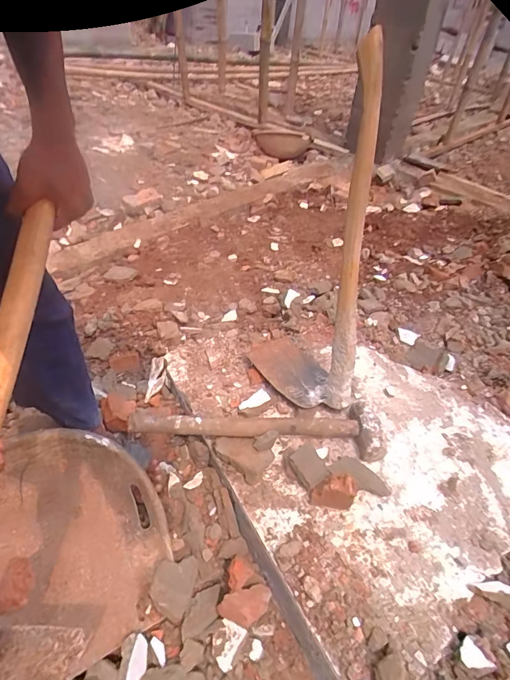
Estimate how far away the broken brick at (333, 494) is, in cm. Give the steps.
Endpoints: (310, 492), (357, 492)
Actual size ≈ 8.9 cm
Size in pixels = 357 - 310 = 47 px
Focal length ≈ 390 px
Depth = focal length * actual size / size in pixels = 390 * 8.9 / 47 = 73.9 cm
